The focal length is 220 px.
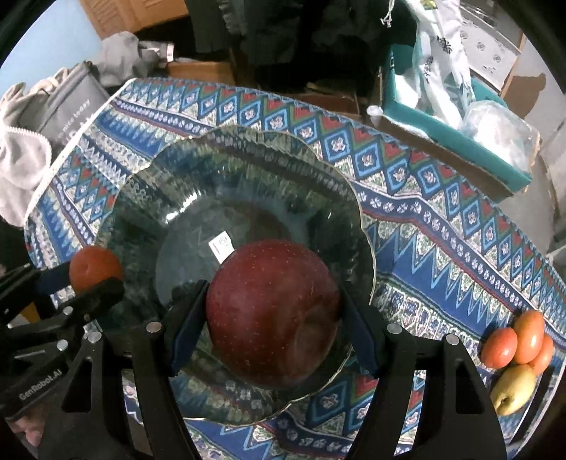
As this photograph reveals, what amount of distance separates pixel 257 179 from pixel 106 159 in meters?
0.272

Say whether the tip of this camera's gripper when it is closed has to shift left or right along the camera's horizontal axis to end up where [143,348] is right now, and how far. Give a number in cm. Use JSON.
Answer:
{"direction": "left", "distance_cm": 4.6}

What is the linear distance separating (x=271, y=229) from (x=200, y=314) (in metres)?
0.115

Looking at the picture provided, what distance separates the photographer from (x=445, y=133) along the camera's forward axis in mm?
239

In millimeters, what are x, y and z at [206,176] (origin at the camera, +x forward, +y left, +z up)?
(226, 73, 57)

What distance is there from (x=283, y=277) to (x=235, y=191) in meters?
0.149

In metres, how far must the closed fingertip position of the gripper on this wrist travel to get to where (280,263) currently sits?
0.047

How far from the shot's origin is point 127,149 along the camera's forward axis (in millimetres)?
265

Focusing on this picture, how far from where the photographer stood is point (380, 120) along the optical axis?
0.976 feet

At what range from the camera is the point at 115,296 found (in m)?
0.114

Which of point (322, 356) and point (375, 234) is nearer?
point (322, 356)

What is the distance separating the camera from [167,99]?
0.273 metres

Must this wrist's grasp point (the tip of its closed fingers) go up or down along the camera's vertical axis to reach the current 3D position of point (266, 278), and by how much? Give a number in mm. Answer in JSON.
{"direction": "up", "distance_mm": 17}

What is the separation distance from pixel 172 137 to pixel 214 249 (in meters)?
0.174

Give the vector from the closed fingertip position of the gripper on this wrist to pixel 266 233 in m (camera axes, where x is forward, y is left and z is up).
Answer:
(0.065, 0.007, 0.033)

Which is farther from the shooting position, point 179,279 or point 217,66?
point 217,66

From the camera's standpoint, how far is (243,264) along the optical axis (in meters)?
0.090

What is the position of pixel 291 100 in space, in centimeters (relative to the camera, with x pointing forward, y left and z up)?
(22.7, -2.1, 15.2)

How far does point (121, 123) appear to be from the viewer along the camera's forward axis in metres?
0.285

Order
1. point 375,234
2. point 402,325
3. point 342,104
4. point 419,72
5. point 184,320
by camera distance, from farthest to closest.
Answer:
point 342,104
point 419,72
point 375,234
point 402,325
point 184,320

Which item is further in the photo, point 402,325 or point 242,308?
point 402,325

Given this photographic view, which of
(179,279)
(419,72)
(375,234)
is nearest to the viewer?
(375,234)

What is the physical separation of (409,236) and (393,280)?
3.8cm

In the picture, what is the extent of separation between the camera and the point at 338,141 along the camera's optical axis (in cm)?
20.5

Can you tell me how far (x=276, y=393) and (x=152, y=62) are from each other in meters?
0.918

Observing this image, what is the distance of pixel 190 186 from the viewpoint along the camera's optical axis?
22.7cm

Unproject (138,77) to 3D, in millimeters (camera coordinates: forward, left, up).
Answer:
(503, 464, 519)
